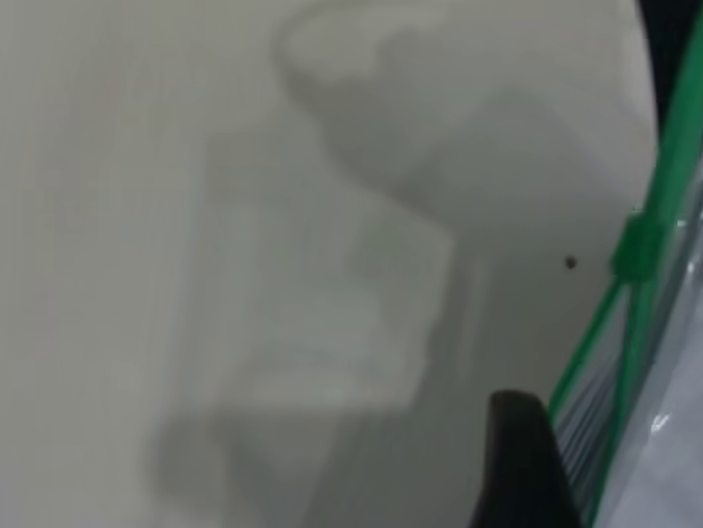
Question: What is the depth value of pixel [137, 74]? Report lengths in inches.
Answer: 12.1 in

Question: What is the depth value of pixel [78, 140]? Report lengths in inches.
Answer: 11.8 in

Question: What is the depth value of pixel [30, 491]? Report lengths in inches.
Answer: 10.6 in

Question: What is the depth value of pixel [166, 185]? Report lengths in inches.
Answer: 11.7 in

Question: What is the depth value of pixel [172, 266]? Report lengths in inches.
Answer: 11.4 in

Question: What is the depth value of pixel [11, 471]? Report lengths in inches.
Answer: 10.6 in

